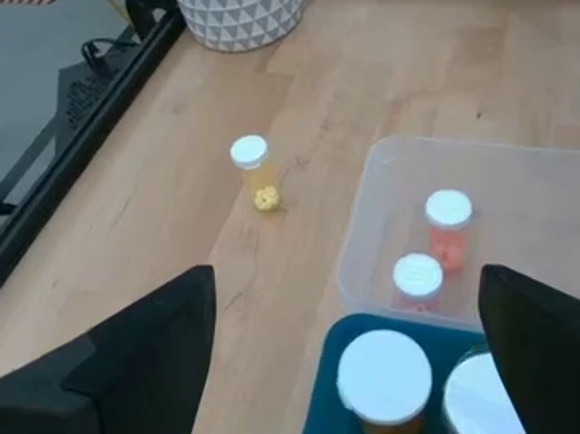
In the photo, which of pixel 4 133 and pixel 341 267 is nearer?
pixel 341 267

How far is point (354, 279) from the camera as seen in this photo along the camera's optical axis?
0.33m

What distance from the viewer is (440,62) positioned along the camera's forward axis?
0.48 meters

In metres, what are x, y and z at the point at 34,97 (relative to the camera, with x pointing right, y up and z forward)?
(-1.007, 0.473, 2.063)

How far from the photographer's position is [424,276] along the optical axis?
0.928ft

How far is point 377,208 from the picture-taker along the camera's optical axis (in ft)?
1.18

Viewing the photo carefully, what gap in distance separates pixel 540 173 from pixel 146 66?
15.74 inches

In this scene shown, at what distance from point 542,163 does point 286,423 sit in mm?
223

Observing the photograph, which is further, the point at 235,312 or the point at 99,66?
the point at 99,66

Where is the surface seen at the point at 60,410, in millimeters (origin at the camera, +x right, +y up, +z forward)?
(-23, -20, 54)

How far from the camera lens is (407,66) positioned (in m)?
0.48

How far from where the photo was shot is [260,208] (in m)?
0.41

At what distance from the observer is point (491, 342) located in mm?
101

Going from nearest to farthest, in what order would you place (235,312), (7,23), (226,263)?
(235,312) → (226,263) → (7,23)

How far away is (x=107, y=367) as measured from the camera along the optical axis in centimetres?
6.6

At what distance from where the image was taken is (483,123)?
0.42 metres

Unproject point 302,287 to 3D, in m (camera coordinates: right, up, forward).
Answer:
(0.009, -0.049, 0.366)

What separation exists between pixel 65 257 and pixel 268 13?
0.30 metres

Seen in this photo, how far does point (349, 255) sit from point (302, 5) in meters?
0.35

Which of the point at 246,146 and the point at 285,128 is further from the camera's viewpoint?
the point at 285,128

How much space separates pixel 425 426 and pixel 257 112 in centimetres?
30.7

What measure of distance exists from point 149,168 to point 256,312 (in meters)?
0.18

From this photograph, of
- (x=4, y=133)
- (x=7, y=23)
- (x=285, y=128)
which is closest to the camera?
(x=285, y=128)
